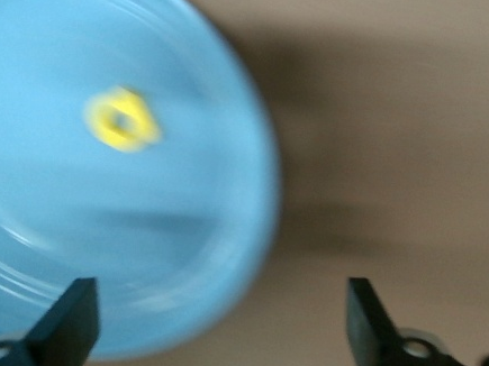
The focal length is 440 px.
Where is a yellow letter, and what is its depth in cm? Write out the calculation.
Pixel: (123, 120)
Opposite edges: (107, 92), (136, 150)
Span in pixels = √((136 - 107)² + (150 - 92)²) = 65 px
Real span ≈ 2.9 cm
Distance from the camera = focal length · real span / span in pixels = 440 · 2.9 / 65 = 19.6 cm
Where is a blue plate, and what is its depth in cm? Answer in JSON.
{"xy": [0, 17], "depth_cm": 18.2}
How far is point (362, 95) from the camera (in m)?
0.192
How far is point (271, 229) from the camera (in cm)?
21.5
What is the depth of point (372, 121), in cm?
19.6
